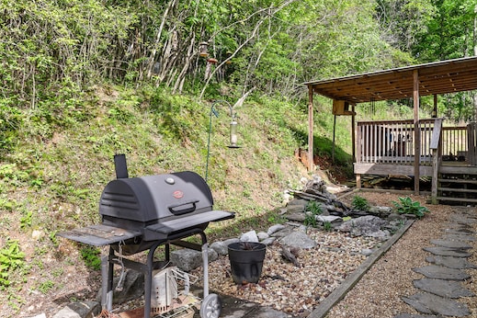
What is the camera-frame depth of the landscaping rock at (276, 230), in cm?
579.7
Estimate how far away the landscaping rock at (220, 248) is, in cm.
460.2
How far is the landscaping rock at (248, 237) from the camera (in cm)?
492.6
